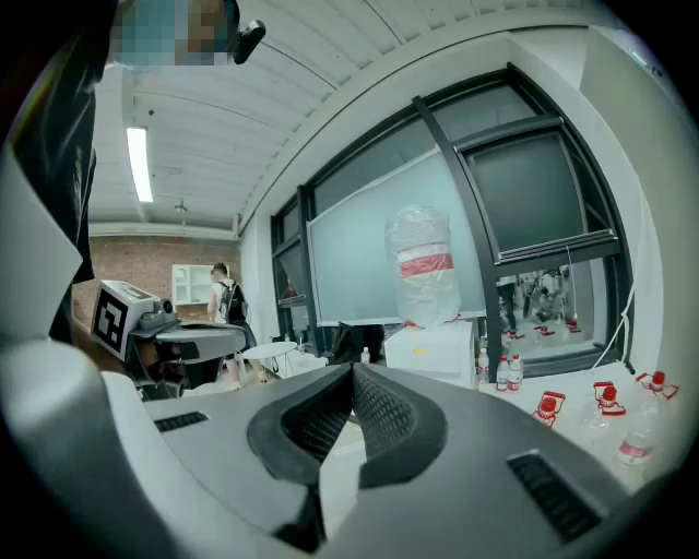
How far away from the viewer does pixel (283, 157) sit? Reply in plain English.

It's 1.74 m away.

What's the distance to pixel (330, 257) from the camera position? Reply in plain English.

Around 1.81 m.

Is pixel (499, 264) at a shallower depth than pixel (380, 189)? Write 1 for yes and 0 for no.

1

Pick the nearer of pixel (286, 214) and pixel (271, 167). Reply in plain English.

Pixel (271, 167) is closest.

